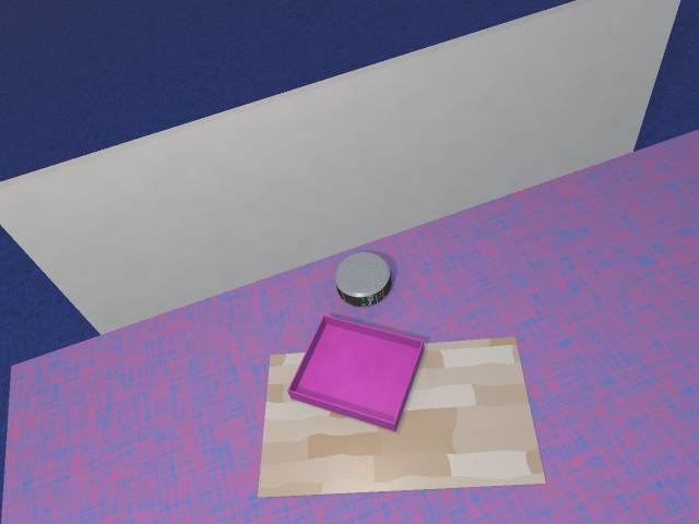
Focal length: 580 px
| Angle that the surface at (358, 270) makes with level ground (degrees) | 0 degrees |
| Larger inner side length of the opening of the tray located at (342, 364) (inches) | 6 in |
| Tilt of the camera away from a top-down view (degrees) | 39 degrees |
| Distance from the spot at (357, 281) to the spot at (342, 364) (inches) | 5 in |
